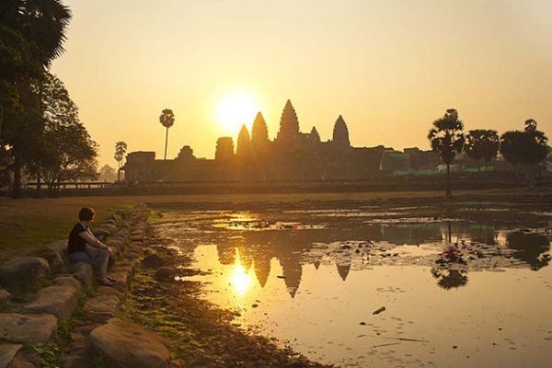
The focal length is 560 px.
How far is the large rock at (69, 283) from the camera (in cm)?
762.9
